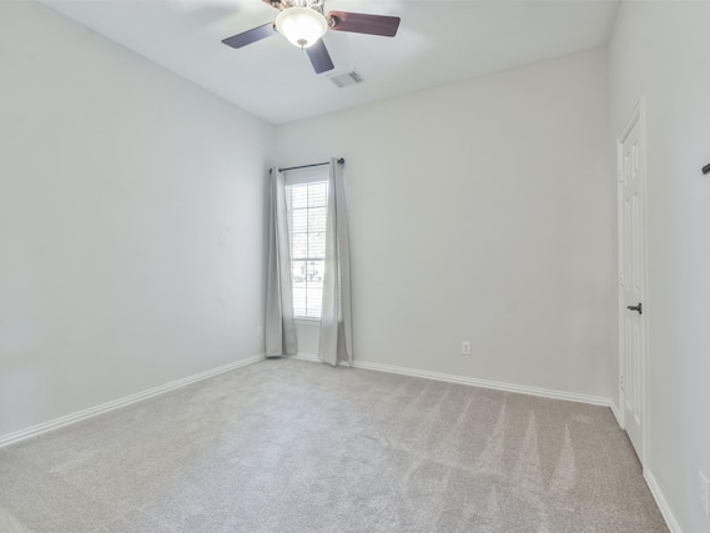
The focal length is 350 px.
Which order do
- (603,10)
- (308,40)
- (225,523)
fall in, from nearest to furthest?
(225,523), (308,40), (603,10)

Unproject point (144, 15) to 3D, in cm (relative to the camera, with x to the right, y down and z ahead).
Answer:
(-155, -185, 257)

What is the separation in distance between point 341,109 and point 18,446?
4059mm

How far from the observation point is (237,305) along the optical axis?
4.07 metres

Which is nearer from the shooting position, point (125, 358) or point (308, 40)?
point (308, 40)

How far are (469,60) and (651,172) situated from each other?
6.31 ft

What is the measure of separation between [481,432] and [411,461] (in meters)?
0.64

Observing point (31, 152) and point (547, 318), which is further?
point (547, 318)

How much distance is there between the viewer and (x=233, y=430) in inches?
98.4

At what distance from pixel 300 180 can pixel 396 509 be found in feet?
11.8

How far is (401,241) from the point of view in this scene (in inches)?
147

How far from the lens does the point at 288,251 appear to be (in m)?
4.39

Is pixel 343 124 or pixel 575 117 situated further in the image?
pixel 343 124

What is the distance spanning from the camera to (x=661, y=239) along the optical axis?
5.55ft

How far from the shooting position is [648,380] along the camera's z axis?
1898 millimetres

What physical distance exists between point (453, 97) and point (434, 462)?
3212 mm

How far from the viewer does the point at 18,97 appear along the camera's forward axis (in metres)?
2.36

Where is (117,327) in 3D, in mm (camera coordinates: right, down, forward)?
(-1981, 511, 2918)

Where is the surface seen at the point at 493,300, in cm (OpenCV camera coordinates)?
(131, 32, 331)

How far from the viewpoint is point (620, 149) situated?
2.50 metres

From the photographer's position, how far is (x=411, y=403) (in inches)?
116

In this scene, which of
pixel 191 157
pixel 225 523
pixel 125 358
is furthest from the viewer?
pixel 191 157

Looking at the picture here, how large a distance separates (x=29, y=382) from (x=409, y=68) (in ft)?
12.8
